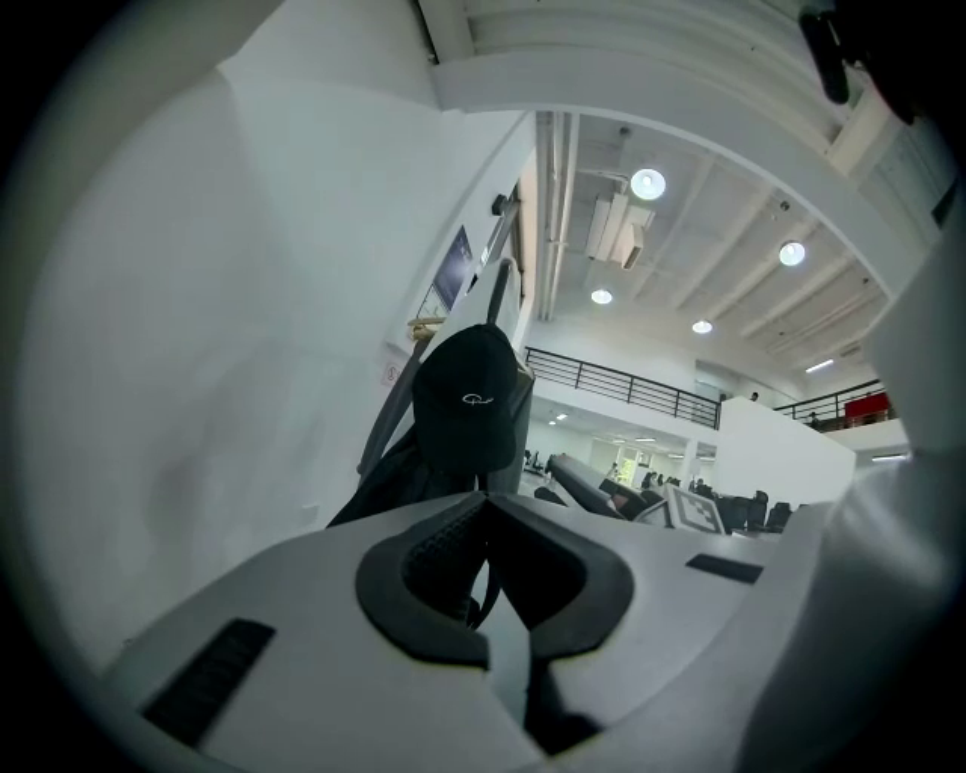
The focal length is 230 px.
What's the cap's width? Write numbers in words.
Fifteen centimetres.
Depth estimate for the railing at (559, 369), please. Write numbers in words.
Six hundred forty-eight centimetres.
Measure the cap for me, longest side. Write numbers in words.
Twenty-two centimetres.
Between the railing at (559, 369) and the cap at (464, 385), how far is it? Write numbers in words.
Six hundred fifty-four centimetres.
